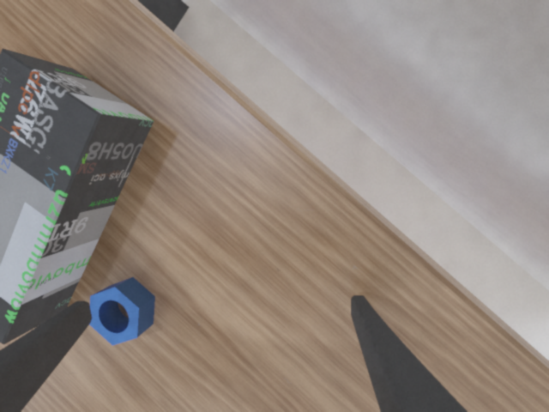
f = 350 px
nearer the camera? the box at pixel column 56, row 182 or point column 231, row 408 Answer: The box at pixel column 56, row 182 is closest.
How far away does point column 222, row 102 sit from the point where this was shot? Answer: Roughly 5.8 inches from the viewpoint.
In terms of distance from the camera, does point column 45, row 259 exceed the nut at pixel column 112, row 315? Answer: No.
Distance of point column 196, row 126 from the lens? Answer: Its depth is about 6.0 inches.
